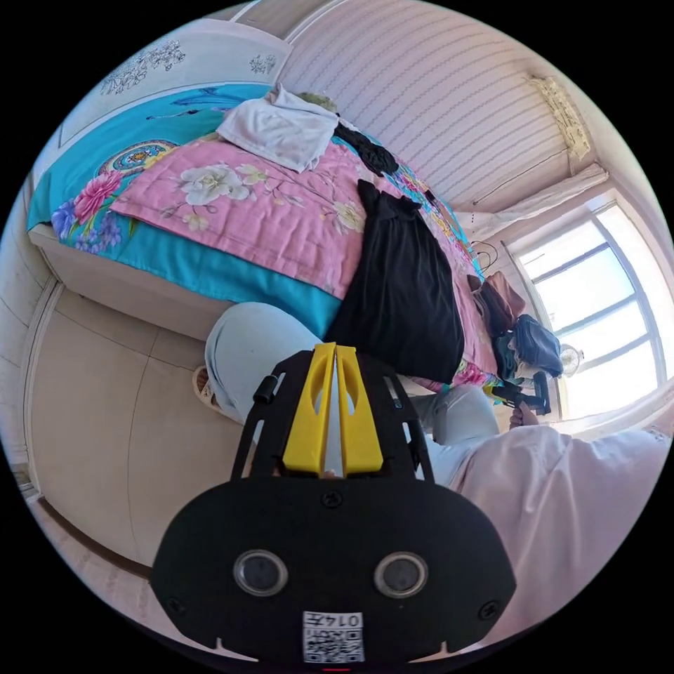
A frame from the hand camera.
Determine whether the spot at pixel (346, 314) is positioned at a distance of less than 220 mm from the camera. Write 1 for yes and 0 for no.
0
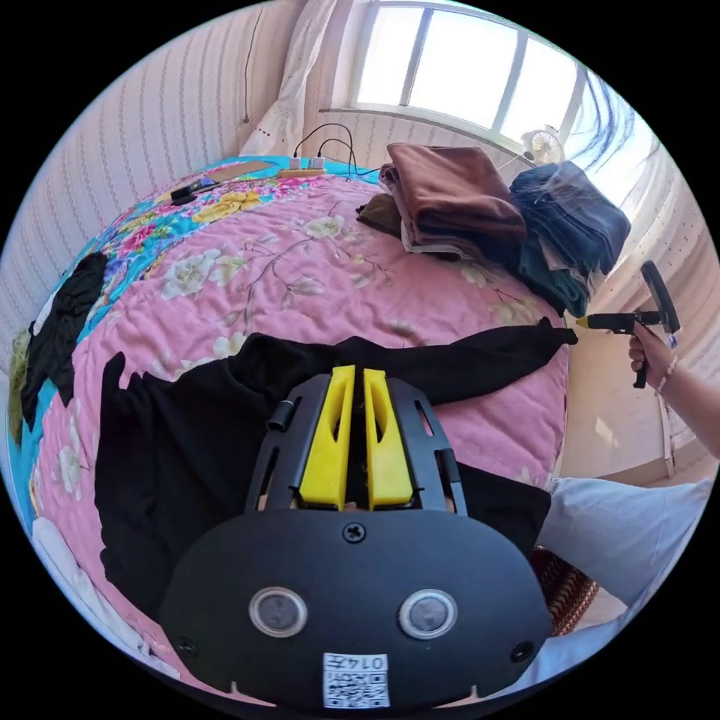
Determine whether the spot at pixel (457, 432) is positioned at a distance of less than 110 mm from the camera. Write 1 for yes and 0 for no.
0
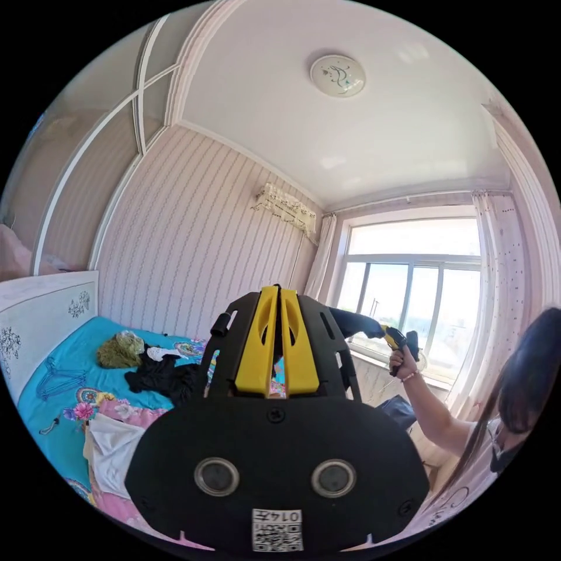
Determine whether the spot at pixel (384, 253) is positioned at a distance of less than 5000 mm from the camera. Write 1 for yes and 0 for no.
1
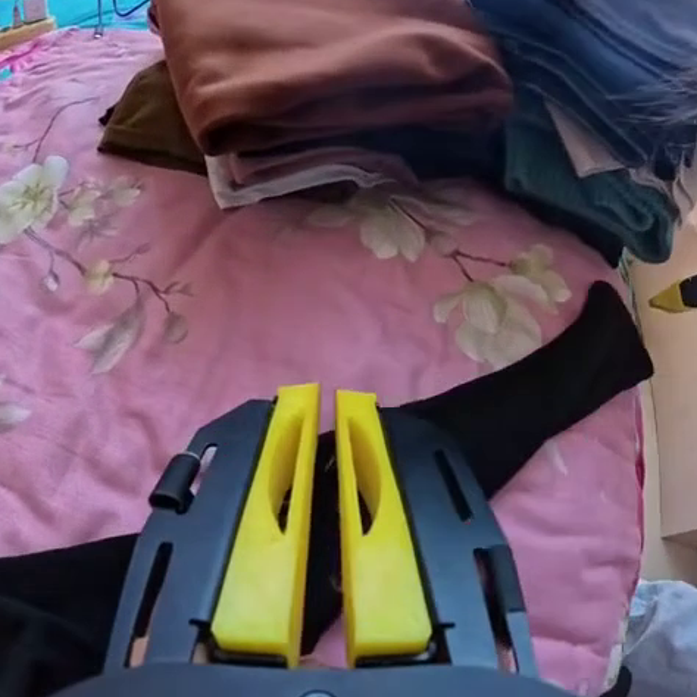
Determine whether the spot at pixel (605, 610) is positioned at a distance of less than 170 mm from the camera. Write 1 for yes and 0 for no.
0
